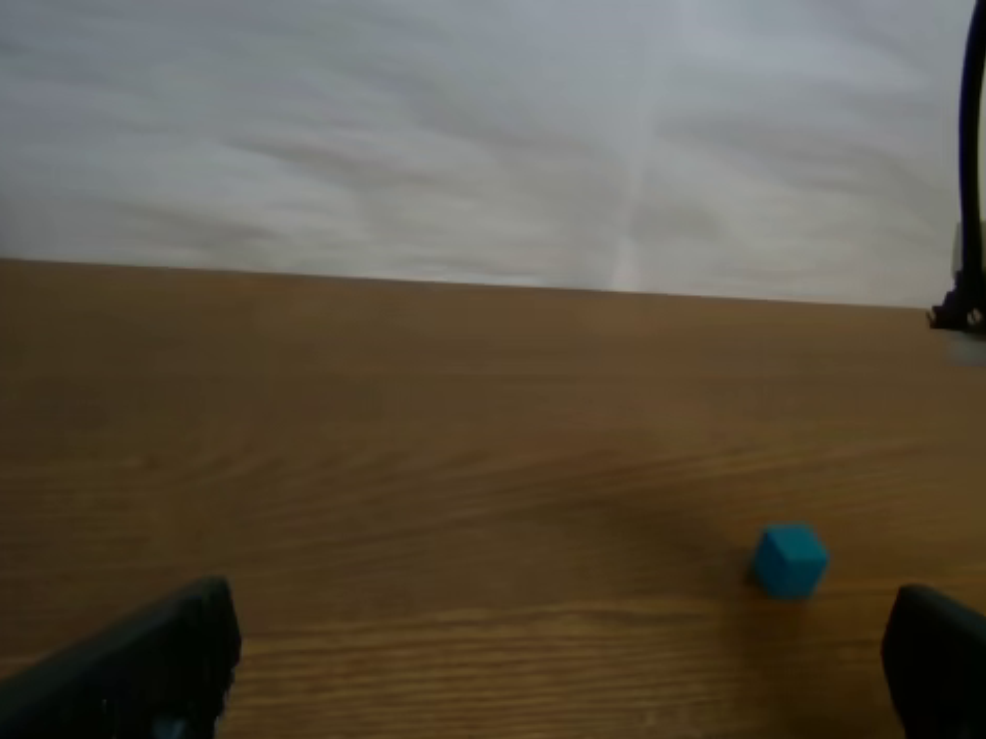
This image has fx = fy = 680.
Is the blue cube less than 0.17 m away from the gripper tips or not? Answer yes or no.
Answer:
No
